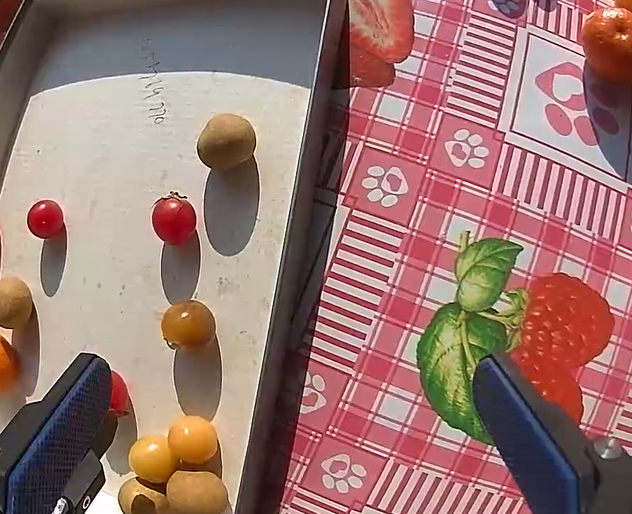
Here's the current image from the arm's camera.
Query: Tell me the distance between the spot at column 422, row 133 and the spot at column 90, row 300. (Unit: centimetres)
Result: 17.7
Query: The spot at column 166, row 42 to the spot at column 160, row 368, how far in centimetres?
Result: 17.0
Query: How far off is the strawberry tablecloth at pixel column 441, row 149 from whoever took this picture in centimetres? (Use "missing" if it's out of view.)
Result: 17.9
